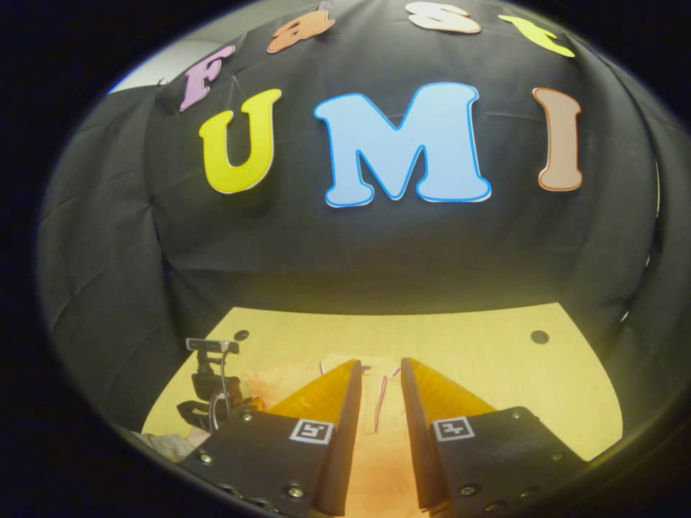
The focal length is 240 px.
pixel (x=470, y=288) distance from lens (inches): 21.6
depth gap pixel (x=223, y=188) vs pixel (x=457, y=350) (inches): 5.0
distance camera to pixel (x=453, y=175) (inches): 16.5
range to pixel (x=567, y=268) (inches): 17.0
